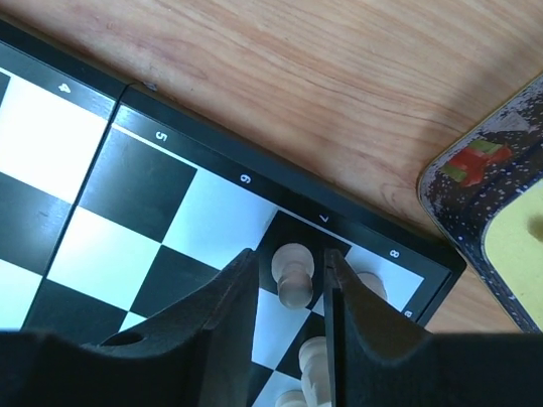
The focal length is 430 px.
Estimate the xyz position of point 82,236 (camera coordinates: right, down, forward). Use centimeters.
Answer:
(-6.7, 1.2, 16.0)

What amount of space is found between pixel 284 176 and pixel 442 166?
0.06m

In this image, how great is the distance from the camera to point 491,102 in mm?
160

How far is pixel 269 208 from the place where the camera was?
0.515 ft

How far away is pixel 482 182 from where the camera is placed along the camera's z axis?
12.8 cm

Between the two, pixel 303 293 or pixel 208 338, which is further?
pixel 303 293

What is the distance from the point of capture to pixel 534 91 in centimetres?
15.0

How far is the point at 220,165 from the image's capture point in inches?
6.00

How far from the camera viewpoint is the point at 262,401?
184 millimetres

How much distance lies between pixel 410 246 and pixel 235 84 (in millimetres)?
89

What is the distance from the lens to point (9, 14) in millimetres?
153

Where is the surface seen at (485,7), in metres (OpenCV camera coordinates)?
(0.077, -0.071, 0.150)

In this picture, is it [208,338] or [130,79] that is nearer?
[208,338]

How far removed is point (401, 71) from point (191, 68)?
7.7cm

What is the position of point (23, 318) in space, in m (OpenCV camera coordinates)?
(-0.093, 0.043, 0.171)

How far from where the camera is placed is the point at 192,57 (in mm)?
157

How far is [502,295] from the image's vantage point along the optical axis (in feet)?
0.44

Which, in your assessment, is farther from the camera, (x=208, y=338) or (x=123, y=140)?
(x=123, y=140)

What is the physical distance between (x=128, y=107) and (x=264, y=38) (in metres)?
0.05

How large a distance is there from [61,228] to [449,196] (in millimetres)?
135

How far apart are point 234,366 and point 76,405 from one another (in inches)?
2.49
